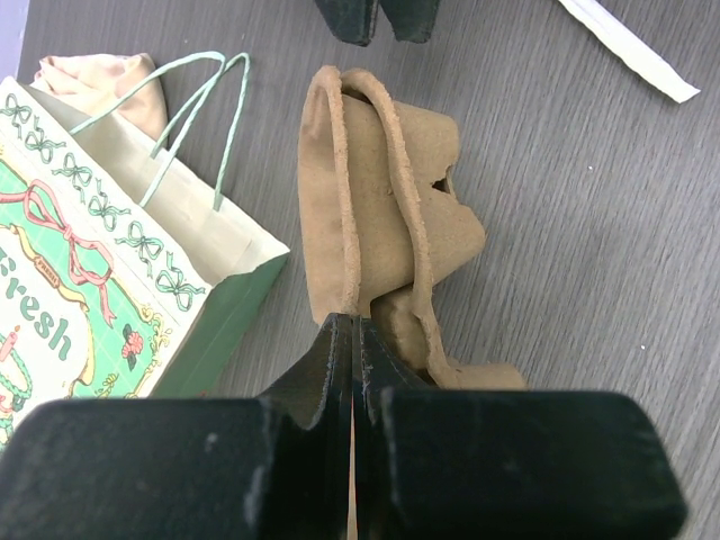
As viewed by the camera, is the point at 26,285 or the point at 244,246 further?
the point at 244,246

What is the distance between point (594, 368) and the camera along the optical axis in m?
0.224

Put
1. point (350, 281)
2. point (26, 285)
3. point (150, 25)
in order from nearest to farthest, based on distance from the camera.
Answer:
point (350, 281)
point (26, 285)
point (150, 25)

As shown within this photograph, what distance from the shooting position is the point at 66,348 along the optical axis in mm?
251

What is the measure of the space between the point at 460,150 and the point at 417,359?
0.142 m

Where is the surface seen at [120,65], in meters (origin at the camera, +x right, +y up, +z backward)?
(-0.207, 0.178, -0.377)

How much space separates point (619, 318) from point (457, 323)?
83 millimetres

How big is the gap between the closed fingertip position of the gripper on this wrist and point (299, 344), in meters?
0.167

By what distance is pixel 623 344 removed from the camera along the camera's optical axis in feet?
0.714

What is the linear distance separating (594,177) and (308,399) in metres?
0.207

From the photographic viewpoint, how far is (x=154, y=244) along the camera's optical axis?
0.736 ft

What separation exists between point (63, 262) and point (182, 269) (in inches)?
3.50

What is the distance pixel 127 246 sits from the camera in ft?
0.759

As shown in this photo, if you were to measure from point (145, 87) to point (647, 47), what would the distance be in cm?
35.1

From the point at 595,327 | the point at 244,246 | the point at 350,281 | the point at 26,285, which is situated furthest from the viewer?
the point at 244,246

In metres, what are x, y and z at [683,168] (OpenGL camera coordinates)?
(0.153, 0.049, -0.207)

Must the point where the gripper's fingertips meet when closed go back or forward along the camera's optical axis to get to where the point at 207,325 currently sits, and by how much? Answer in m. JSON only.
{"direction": "forward", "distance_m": 0.085}

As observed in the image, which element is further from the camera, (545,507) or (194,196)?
(194,196)

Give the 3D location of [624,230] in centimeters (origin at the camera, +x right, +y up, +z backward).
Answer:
(13.1, 2.1, -21.8)

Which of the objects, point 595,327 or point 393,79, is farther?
point 393,79

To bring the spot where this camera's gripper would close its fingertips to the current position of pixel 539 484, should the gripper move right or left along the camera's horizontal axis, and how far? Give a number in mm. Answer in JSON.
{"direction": "right", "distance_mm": 16}

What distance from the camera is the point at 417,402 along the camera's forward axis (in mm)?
37

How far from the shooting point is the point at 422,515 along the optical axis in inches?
1.25

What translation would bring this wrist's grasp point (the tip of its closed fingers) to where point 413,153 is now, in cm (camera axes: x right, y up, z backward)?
(2.3, 6.3, -1.6)

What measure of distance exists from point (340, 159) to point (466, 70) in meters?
0.155

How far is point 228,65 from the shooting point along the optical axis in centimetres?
34.0

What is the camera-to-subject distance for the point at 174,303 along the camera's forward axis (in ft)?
0.717
